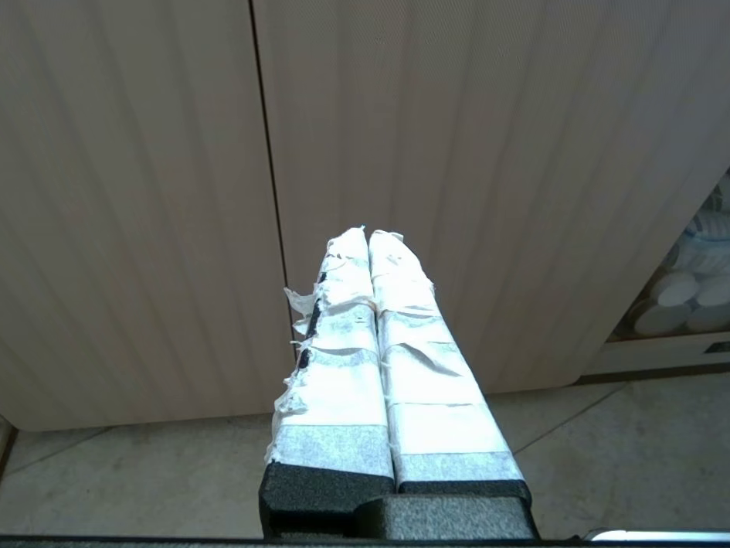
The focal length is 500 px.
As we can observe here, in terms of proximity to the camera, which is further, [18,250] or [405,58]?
[18,250]

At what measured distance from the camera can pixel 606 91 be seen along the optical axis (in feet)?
1.298

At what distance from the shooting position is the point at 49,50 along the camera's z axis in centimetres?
30.6

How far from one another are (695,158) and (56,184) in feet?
1.769

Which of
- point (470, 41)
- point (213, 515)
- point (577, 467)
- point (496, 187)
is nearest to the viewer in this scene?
point (470, 41)

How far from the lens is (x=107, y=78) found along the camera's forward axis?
0.325m

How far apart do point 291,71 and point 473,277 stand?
29.9 cm

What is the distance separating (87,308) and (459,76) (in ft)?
1.369

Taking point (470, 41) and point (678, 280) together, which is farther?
point (678, 280)

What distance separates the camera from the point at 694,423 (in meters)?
0.809

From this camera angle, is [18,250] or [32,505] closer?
[18,250]

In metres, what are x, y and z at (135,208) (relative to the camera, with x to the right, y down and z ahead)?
(-0.194, -0.056, 0.410)

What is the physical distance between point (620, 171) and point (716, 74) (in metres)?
0.095

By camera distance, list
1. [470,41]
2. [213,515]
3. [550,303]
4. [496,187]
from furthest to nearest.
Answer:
[213,515] > [550,303] > [496,187] > [470,41]

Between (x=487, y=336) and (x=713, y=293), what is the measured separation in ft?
1.169

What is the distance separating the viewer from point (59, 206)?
39.8 centimetres

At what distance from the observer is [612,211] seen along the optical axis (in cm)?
50.1

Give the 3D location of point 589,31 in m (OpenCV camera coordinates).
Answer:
(0.152, -0.166, 0.356)

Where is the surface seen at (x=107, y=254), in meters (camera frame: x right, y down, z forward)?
(-0.237, -0.018, 0.446)

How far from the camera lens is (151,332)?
0.544m

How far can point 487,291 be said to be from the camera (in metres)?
0.571

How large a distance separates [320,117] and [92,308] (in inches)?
12.53

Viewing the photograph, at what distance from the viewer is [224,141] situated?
375mm
